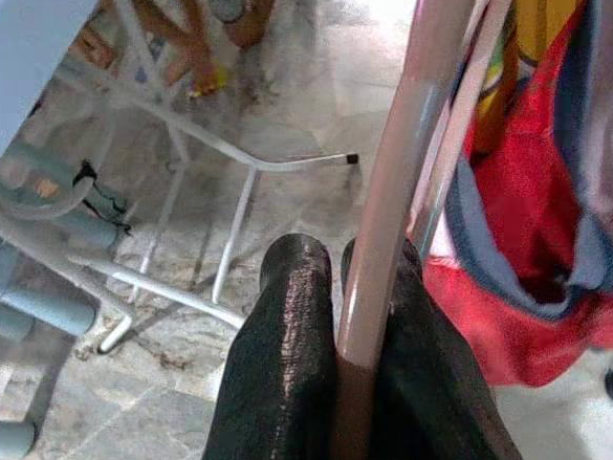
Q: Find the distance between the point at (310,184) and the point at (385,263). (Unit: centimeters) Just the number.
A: 91.9
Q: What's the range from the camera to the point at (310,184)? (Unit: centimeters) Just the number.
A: 97.3
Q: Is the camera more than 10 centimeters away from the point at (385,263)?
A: No
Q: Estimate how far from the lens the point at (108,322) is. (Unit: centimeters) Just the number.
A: 104.1
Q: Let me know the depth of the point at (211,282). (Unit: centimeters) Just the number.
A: 97.0
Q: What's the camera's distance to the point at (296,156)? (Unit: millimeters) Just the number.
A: 1037
